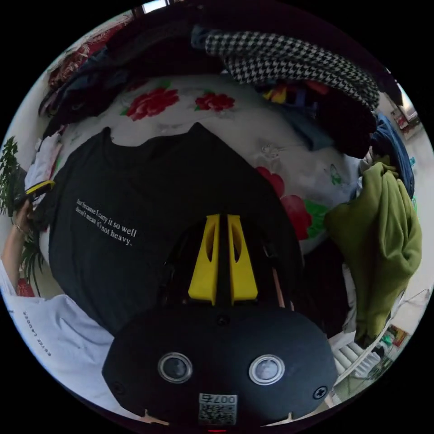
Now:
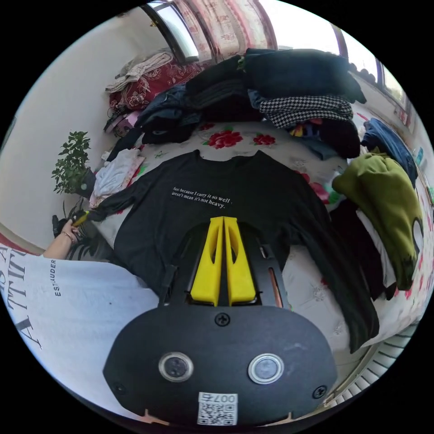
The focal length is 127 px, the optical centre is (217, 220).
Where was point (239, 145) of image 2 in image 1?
[169, 112]
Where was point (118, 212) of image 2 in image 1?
[45, 230]
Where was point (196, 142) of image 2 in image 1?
[114, 111]
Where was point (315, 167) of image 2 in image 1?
[297, 162]
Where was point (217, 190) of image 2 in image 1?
[119, 208]
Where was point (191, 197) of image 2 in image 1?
[94, 220]
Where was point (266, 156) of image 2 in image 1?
[208, 133]
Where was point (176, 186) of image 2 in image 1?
[79, 197]
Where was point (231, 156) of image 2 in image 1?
[151, 135]
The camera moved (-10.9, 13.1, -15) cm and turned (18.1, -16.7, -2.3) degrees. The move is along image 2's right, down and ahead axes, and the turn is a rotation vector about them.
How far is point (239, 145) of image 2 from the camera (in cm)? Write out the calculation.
Same point in image 1: (169, 112)
Lens distortion: too large to triangulate
Depth ≈ 44.2 cm
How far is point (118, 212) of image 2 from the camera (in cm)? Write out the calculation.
Same point in image 1: (45, 230)
Lens distortion: too large to triangulate
Depth ≈ 48.9 cm
